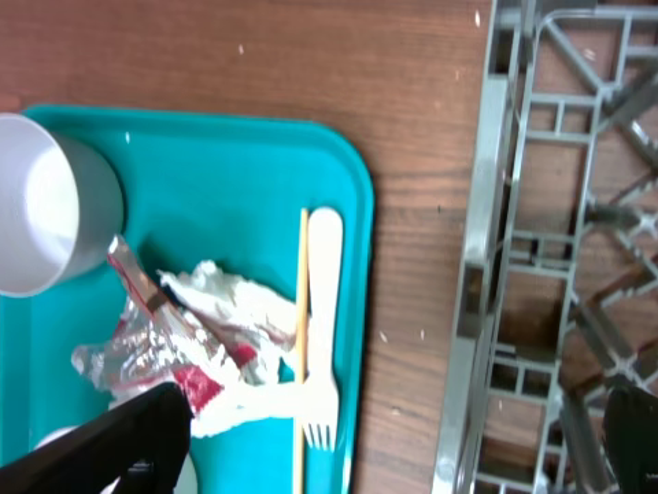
fingertip-to-teal tray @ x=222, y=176 lateral offset: 119 mm left
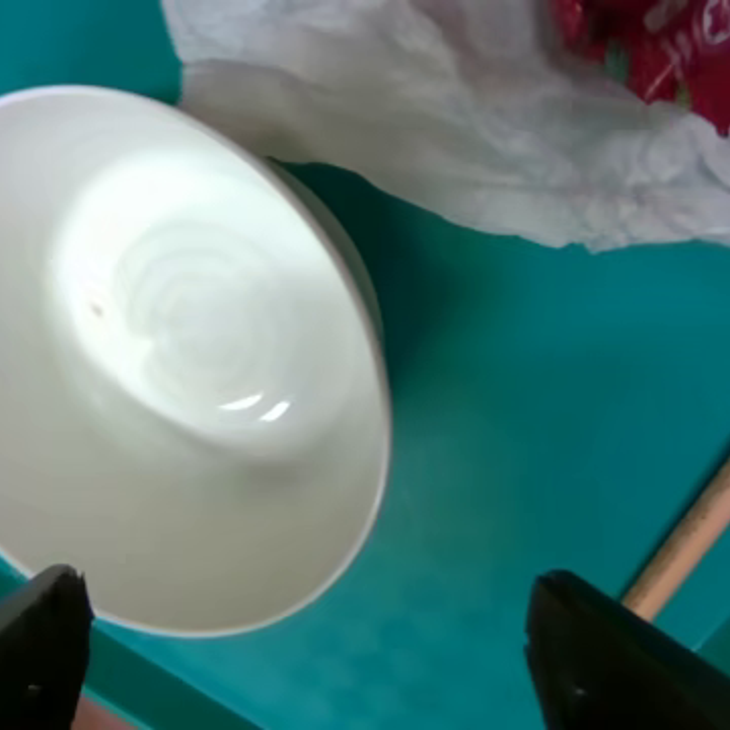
fingertip-to-teal tray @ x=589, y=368 lateral offset: 65 mm right
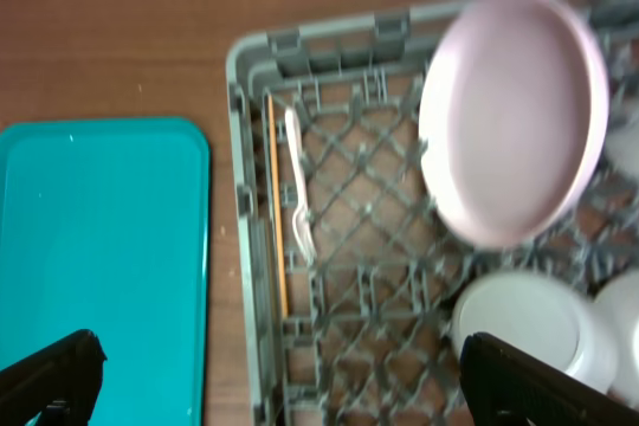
fingertip-to-white plastic fork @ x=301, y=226 lateral offset: 20 mm right
